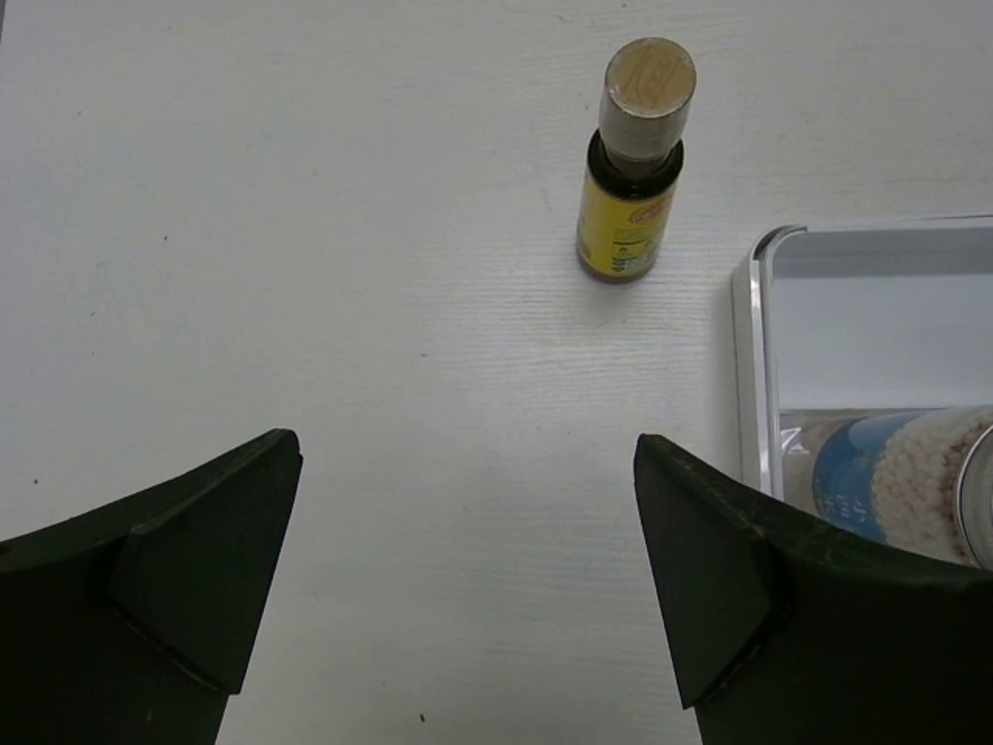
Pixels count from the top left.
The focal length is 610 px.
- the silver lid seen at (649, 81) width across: 0.027 m
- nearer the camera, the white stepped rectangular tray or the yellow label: the yellow label
